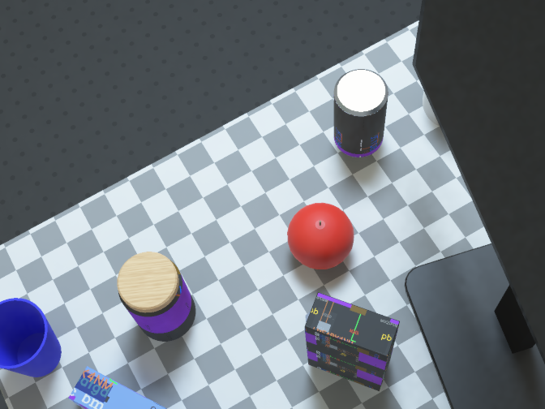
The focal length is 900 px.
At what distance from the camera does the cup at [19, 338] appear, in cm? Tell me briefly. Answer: Maybe 111.1 cm.
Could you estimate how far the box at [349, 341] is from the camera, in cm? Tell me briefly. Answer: Roughly 92.3 cm from the viewpoint.
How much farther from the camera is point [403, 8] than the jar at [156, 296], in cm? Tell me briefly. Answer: My estimate is 108.5 cm.
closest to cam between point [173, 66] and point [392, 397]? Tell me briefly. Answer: That would be point [392, 397].
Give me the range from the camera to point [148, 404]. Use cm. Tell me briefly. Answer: Its depth is about 104.3 cm.
